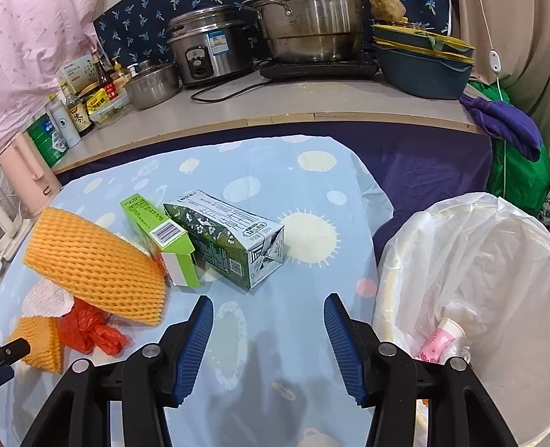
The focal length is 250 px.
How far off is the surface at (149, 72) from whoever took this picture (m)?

Its depth is about 0.600 meters.

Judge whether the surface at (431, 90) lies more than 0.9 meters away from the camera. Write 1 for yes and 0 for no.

0

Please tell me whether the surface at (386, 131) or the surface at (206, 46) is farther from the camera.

My answer is the surface at (206, 46).

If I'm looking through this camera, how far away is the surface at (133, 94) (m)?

The surface at (133, 94) sits about 0.634 meters away.

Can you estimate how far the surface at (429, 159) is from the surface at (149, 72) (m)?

About 0.796 meters.

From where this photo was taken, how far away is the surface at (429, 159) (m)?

About 0.488 meters from the camera.

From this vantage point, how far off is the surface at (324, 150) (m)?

Roughly 0.356 meters.

